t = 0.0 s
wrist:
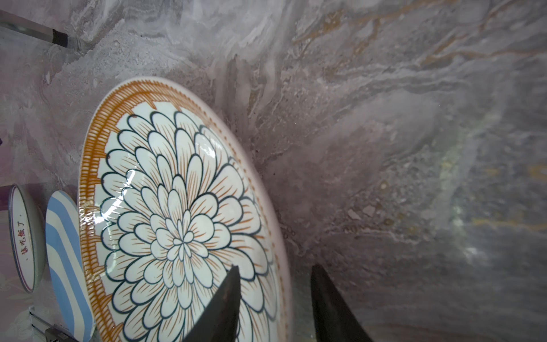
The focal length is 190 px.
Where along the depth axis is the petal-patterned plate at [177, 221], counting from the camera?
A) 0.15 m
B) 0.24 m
A
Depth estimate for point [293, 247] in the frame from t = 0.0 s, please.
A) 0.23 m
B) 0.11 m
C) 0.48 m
B
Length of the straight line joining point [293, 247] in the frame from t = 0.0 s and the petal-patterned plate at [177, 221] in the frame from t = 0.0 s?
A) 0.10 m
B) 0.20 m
A
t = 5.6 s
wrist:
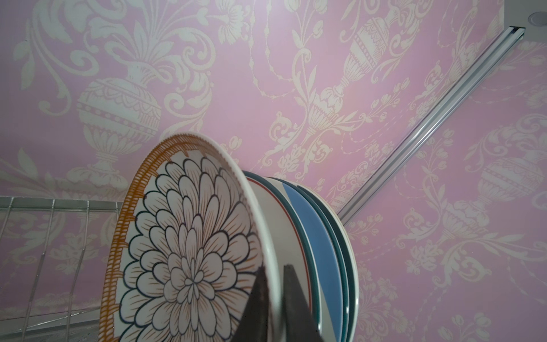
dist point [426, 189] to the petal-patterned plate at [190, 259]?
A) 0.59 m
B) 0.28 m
A
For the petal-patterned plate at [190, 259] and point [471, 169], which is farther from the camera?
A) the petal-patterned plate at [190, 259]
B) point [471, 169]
B
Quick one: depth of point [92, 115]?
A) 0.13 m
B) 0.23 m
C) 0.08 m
B
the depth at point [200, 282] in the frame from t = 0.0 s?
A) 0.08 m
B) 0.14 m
B
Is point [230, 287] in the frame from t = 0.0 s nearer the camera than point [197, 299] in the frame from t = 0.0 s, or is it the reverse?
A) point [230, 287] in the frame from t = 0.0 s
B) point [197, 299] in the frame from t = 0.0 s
A
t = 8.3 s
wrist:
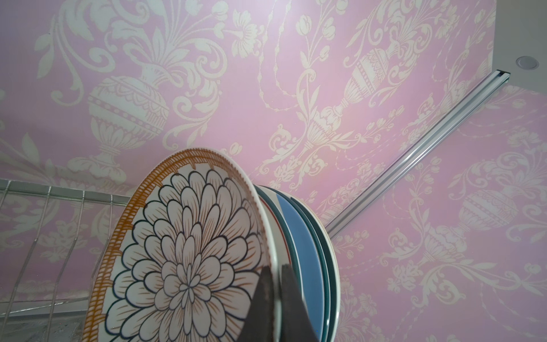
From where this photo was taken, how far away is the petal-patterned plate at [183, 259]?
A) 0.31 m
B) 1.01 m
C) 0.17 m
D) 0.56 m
C
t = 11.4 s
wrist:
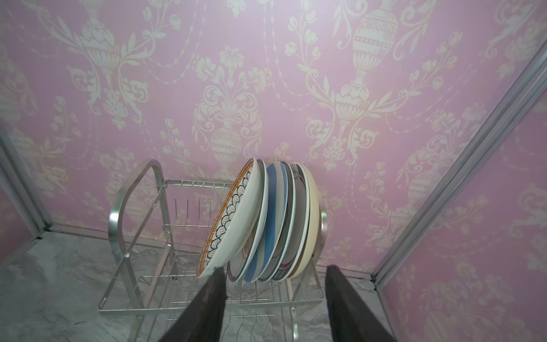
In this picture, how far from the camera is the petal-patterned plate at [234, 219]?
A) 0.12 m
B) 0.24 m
B
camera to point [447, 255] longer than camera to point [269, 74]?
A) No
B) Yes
B
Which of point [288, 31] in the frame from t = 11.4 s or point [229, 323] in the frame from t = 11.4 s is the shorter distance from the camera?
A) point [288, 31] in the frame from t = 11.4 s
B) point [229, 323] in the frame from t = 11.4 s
A
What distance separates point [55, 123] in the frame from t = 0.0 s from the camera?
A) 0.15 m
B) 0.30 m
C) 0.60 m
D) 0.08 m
B
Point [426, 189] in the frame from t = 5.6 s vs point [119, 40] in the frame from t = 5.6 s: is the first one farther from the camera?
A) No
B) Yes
B
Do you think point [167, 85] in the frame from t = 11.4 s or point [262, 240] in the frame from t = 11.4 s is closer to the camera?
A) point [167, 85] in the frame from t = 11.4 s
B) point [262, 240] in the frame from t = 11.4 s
B
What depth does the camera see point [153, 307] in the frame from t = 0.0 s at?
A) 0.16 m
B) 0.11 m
A
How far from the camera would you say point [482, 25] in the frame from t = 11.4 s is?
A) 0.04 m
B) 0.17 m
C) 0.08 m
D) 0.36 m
D
